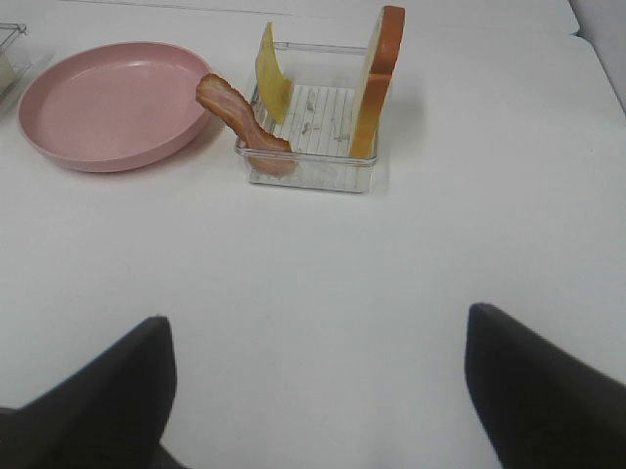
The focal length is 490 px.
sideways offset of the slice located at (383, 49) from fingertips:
Right by 0.069 meters.
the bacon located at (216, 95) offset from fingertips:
Left by 0.080 meters; up by 0.017 meters; forward by 0.357 meters.
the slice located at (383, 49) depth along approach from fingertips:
0.348 meters.
